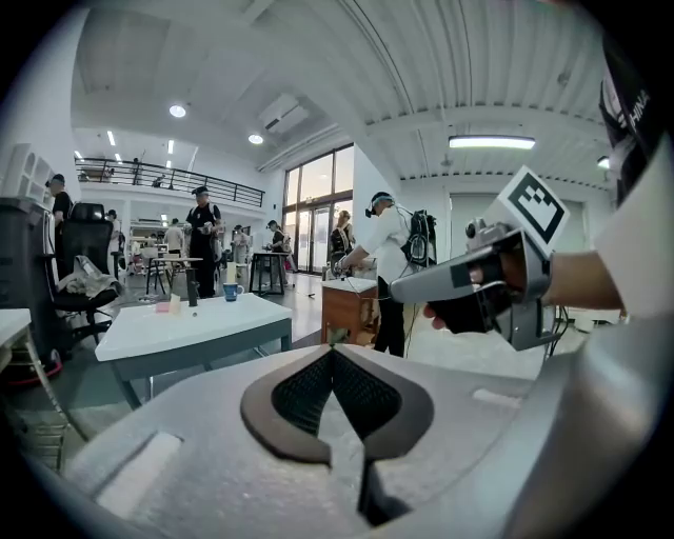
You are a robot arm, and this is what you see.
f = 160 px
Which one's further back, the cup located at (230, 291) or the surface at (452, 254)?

The surface at (452, 254)

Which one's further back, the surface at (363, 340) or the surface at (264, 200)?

The surface at (264, 200)

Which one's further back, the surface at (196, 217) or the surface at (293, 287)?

The surface at (293, 287)

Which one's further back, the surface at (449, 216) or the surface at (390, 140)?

The surface at (449, 216)

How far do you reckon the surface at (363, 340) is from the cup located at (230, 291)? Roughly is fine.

About 1.5 meters

